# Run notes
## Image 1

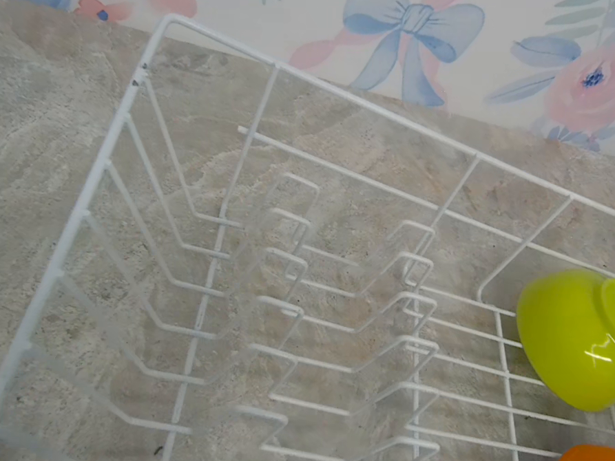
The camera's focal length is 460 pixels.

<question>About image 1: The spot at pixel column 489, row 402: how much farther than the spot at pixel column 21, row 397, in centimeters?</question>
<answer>Approximately 9.3 centimetres.</answer>
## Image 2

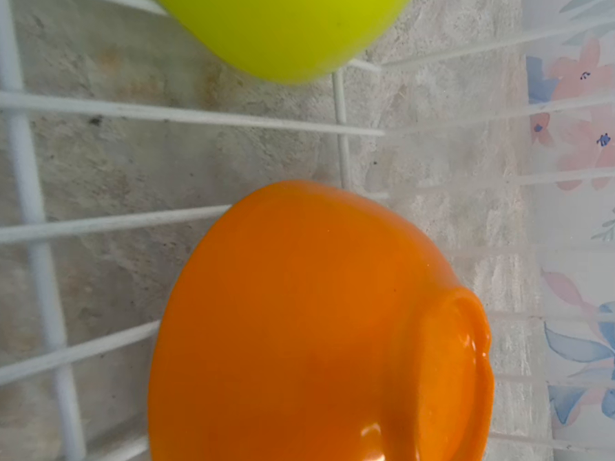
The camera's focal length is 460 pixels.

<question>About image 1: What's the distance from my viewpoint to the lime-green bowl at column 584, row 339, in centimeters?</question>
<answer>Approximately 31.6 centimetres.</answer>
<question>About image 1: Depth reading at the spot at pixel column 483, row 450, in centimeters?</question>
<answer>Approximately 32.6 centimetres.</answer>
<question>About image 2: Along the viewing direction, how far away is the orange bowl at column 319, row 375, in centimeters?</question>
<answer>Approximately 10.3 centimetres.</answer>
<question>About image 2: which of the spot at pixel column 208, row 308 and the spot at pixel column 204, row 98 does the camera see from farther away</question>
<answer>The spot at pixel column 204, row 98.</answer>
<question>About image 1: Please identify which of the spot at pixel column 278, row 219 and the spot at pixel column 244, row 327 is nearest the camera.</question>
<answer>The spot at pixel column 244, row 327.</answer>
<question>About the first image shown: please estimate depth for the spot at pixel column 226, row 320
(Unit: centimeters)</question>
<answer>Approximately 30.9 centimetres.</answer>
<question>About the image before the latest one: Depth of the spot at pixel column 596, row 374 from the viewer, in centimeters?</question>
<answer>Approximately 31.1 centimetres.</answer>
